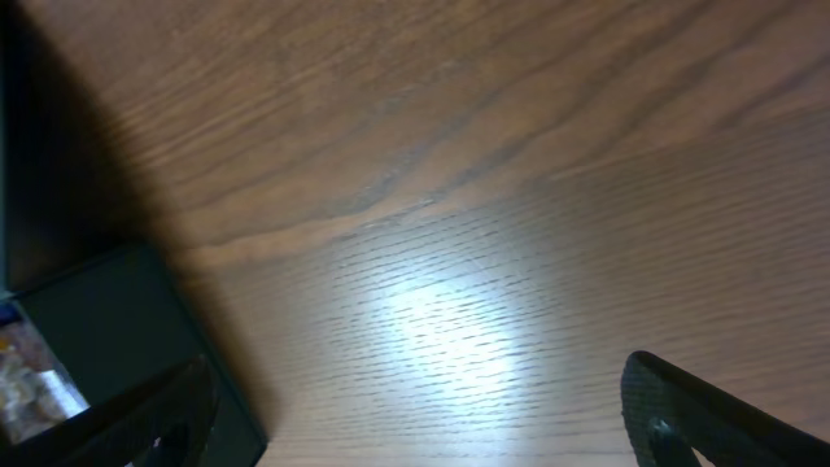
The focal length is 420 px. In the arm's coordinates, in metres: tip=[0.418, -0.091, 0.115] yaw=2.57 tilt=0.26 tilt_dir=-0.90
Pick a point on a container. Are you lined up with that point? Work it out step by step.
Container: at (117, 323)
Going straight down, the gripper lands at: (475, 217)
Error right in the image ≈ -0.199 m
Error up in the image ≈ -0.068 m
Image right, in the arm's axes = (cos(yaw), sin(yaw)) = (cos(2.57), sin(2.57)) = (-0.841, 0.541)
Image up, in the arm's axes = (-sin(yaw), cos(yaw)) = (-0.541, -0.841)
Move = error right × image right + error up × image up = -0.199 × (-0.841, 0.541) + (-0.068) × (-0.541, -0.841) = (0.204, -0.050) m
Target = tip + move = (0.418, -0.091) + (0.204, -0.050) = (0.622, -0.141) m
Distance to move = √(0.204² + (-0.050)²) = 0.210 m
Lined up (within 0.02 m)? 0.210 ≥ 0.02, so no
